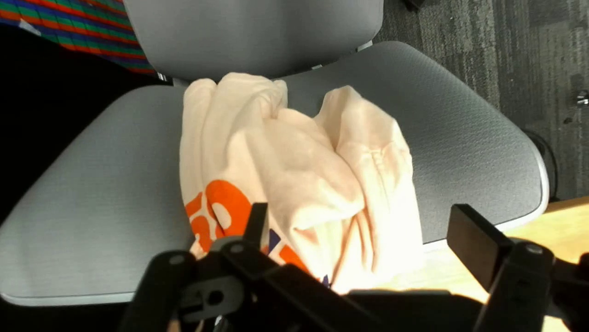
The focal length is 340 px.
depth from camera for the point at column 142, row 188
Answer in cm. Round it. 29
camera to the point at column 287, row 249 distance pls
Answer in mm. 224
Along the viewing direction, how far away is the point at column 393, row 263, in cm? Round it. 23
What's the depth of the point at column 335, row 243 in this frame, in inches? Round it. 9
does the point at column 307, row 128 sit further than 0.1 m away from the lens Yep
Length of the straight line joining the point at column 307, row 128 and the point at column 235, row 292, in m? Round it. 0.16
